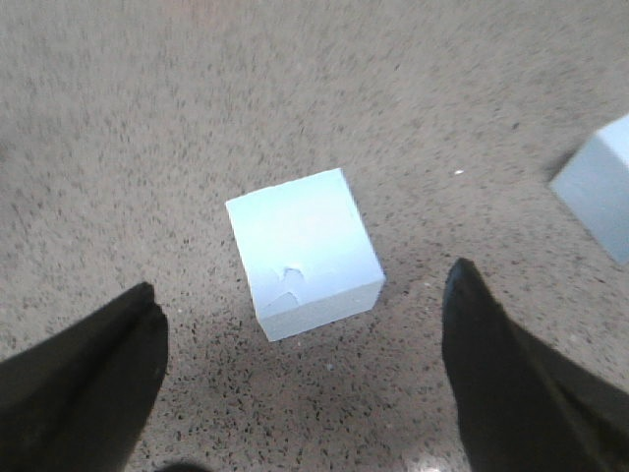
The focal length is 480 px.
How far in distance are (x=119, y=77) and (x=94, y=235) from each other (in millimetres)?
121

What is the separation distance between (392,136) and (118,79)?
19.6 centimetres

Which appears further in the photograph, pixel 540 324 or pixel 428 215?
pixel 428 215

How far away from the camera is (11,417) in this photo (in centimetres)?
6.2

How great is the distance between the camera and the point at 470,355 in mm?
99

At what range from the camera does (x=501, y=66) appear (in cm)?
34.3

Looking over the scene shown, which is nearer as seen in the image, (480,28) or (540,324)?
(540,324)

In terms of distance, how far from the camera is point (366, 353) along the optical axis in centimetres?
25.9

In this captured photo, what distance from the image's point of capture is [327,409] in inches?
9.75

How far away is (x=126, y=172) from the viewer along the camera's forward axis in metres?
0.308

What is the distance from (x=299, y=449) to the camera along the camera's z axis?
0.240 metres

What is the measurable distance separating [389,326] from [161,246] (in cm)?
14.0

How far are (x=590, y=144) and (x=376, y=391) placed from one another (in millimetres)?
170

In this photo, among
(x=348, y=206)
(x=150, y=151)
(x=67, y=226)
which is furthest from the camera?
(x=150, y=151)

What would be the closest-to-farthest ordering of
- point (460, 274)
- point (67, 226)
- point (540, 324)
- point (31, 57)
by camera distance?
point (460, 274) < point (540, 324) < point (67, 226) < point (31, 57)

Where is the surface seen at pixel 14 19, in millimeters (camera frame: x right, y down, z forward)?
(-229, -148, 368)

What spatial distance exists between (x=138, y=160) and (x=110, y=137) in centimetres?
2.8

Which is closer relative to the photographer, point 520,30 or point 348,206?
point 348,206

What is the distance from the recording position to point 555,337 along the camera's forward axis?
261mm

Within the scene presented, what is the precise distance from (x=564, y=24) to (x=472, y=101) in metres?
0.106

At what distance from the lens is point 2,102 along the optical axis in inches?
13.10

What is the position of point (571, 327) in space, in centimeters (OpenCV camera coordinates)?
(13.9, 6.2, 26.3)

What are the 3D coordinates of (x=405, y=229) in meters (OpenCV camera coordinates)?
(0.054, 0.009, 0.289)
